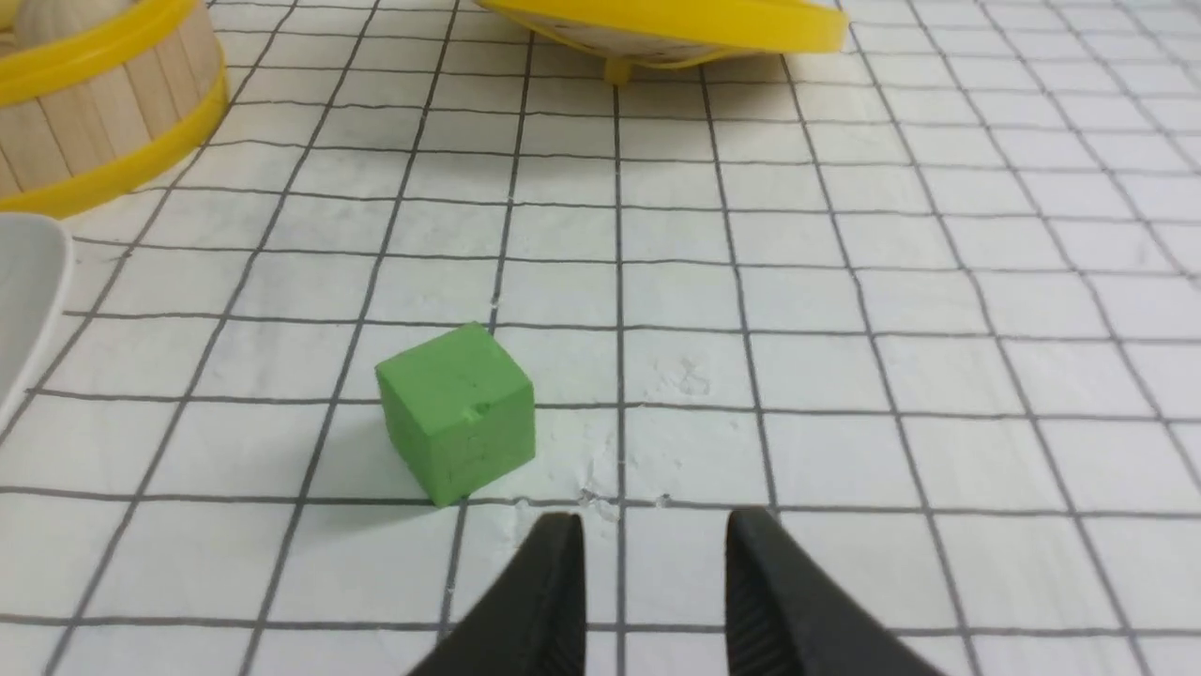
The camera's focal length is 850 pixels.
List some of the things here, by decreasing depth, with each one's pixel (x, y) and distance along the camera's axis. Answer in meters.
white bowl: [37, 253]; 0.313 m
green cube: [459, 409]; 0.243 m

